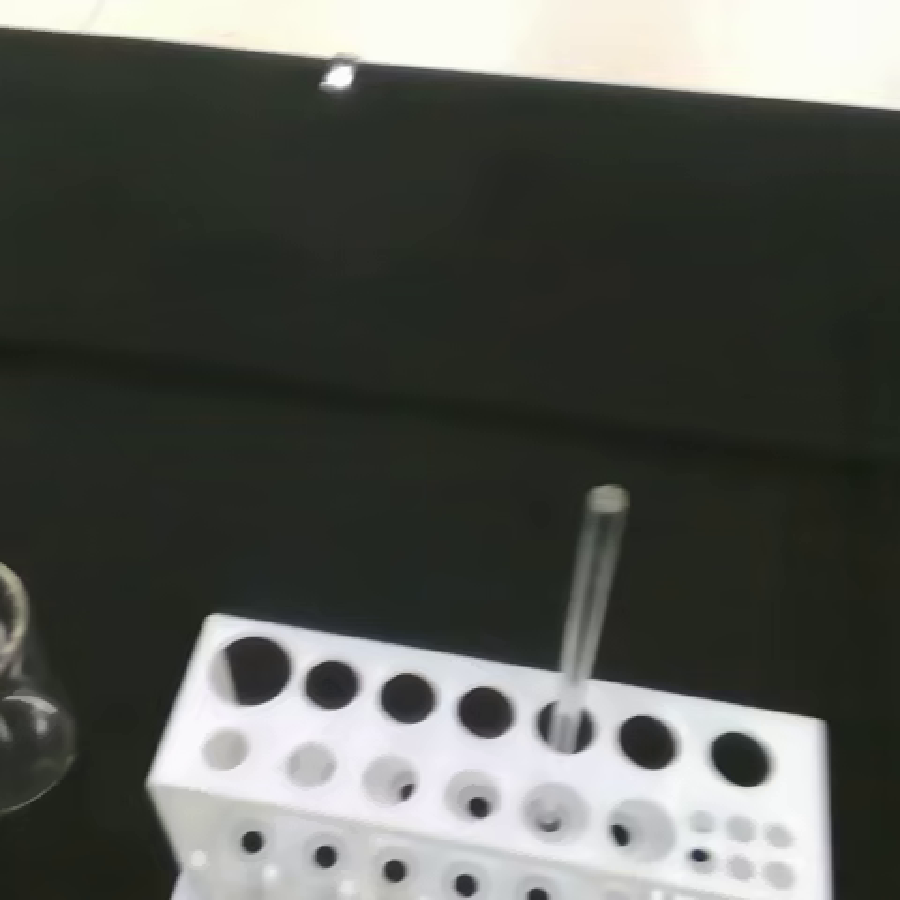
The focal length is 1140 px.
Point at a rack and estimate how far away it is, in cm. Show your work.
Pixel: (501, 786)
Endpoints: (156, 756), (827, 756)
Apparent size = 827 - 156 = 671 px
True size ≈ 23.2 cm
Distance from the camera = focal length × true size / apparent size = 1140 × 23.2 / 671 = 39.4 cm
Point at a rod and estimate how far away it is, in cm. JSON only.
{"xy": [587, 602], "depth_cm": 30.9}
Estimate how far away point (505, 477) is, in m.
0.60
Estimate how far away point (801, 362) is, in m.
0.65
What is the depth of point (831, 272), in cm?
70.0
